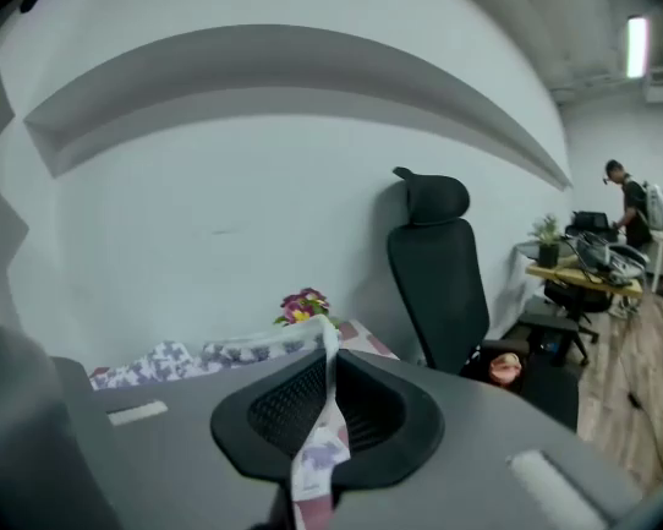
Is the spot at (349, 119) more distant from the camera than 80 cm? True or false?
False.
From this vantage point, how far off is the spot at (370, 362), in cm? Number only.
9.0
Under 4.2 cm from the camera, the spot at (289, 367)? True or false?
False.
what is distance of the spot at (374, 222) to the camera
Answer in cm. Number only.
53.3
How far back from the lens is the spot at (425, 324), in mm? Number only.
377
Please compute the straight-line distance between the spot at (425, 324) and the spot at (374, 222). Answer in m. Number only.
0.315
